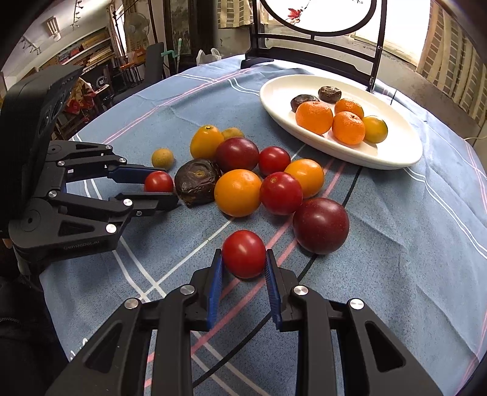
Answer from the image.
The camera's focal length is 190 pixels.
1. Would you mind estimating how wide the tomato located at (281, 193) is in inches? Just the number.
1.2
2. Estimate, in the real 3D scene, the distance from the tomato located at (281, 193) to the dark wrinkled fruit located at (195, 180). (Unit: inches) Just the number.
2.9
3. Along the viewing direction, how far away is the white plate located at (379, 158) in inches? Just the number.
5.6
